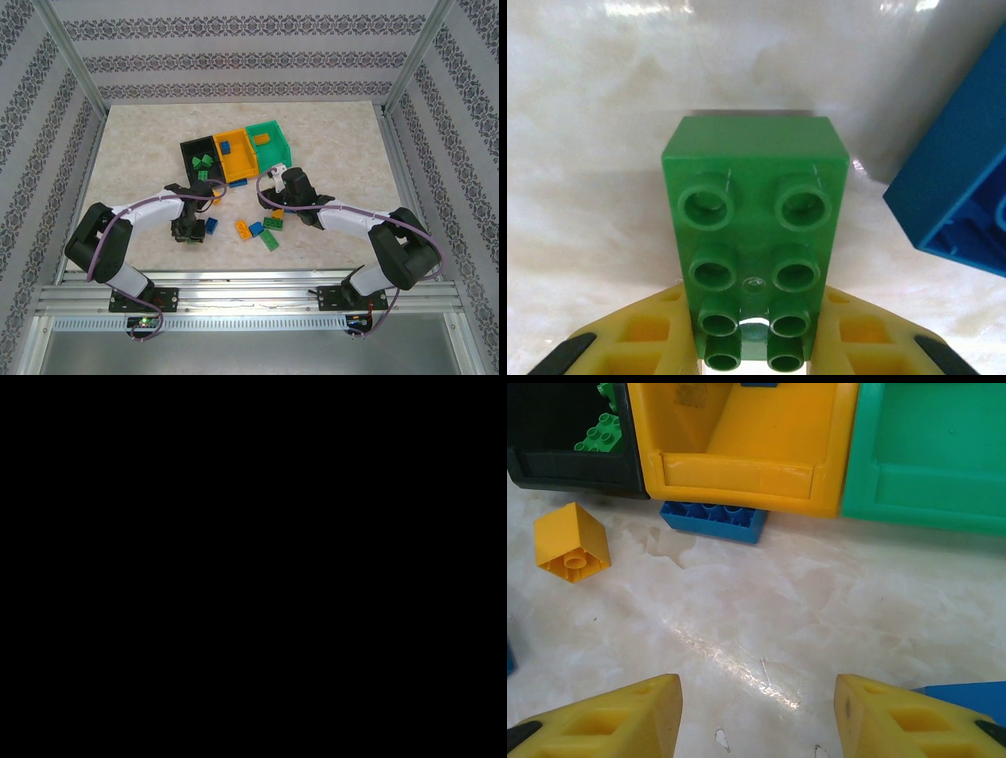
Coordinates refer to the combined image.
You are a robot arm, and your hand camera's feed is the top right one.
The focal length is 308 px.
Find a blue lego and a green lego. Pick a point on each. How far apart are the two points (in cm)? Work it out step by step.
Blue lego: at (955, 208), depth ≈ 5.5 cm
Green lego: at (754, 234), depth ≈ 6.2 cm
Offset across the image ≈ 3.7 cm
Depth offset = 6.2 - 5.5 = 0.7 cm
Total distance = √(offset across the image² + depth offset²) = √(3.7² + 0.7²) = 3.8 cm
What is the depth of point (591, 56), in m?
0.064
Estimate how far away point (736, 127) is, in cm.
6.3
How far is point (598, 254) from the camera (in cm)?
9.3
